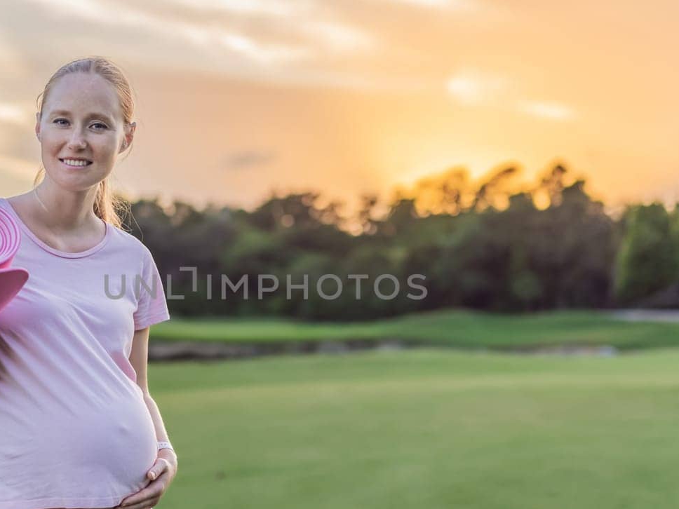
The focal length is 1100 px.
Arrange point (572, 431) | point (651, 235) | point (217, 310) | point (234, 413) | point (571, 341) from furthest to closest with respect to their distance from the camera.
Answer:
point (217, 310), point (651, 235), point (571, 341), point (234, 413), point (572, 431)

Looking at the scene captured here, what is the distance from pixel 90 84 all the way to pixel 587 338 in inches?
1395

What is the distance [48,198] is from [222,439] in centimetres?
757

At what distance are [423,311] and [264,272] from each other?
8116 millimetres

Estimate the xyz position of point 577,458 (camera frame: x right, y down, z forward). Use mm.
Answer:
(1700, 1460, 8004)

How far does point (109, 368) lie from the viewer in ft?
7.27

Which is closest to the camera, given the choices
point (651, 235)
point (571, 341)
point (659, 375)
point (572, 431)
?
point (572, 431)

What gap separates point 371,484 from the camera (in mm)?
7514

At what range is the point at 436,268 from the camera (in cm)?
5017

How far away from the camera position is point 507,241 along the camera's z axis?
159 ft

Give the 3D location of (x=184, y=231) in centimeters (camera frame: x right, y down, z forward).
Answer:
(-807, -119, 5729)

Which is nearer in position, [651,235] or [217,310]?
[651,235]

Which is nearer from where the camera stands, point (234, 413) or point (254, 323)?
point (234, 413)

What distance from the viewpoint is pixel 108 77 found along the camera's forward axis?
228 cm

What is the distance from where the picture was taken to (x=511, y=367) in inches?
825

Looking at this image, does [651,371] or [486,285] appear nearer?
[651,371]

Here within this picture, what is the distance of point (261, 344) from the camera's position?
38.1 m

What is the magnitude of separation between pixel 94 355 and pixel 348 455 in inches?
260

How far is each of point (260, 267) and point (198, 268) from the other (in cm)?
313

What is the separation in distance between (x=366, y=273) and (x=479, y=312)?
816cm

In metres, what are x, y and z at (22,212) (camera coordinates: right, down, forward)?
(-0.65, -0.09, 2.21)

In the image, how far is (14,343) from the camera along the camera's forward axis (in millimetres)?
2091

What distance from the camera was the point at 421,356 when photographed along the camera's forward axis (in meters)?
24.4
